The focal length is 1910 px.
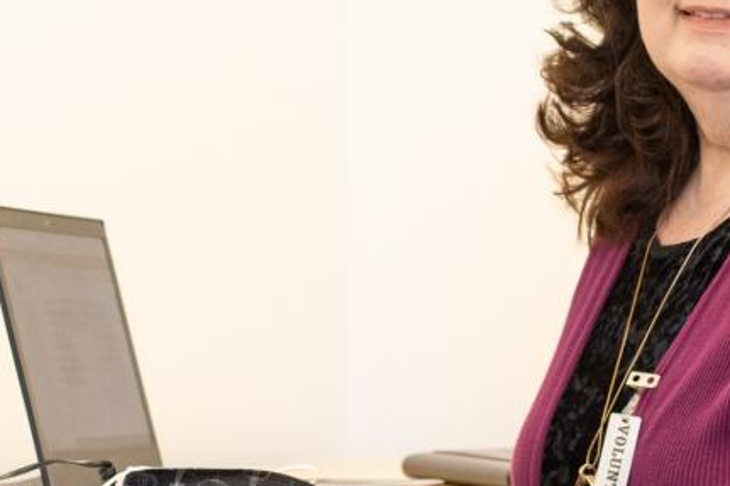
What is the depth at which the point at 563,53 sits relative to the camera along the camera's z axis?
221 cm

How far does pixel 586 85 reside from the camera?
85.8 inches

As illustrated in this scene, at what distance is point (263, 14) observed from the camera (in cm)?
309

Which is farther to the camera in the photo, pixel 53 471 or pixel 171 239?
pixel 171 239

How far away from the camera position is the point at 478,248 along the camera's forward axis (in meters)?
3.20

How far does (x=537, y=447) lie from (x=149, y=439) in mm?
545

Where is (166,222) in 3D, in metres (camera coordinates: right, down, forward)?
(-0.29, -0.03, 2.87)

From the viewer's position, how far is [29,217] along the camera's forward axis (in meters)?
2.14

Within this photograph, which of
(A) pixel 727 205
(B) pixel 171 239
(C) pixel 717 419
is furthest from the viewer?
(B) pixel 171 239

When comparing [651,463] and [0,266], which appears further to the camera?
[0,266]

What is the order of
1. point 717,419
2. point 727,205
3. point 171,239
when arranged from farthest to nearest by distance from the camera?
point 171,239, point 727,205, point 717,419

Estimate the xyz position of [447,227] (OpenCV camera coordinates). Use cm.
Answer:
(14, -3, 323)

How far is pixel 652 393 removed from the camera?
1.73 metres

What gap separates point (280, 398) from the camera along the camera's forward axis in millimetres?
3128

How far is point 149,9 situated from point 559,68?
85 cm

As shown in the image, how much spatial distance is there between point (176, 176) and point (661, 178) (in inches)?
40.4

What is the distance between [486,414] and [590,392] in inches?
51.0

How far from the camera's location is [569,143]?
219 centimetres

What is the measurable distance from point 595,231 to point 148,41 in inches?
38.0

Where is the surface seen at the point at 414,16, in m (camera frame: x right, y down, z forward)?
(0.08, -0.39, 3.24)

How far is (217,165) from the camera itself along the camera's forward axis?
2980 millimetres

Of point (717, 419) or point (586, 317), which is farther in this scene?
point (586, 317)

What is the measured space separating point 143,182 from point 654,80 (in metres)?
0.96
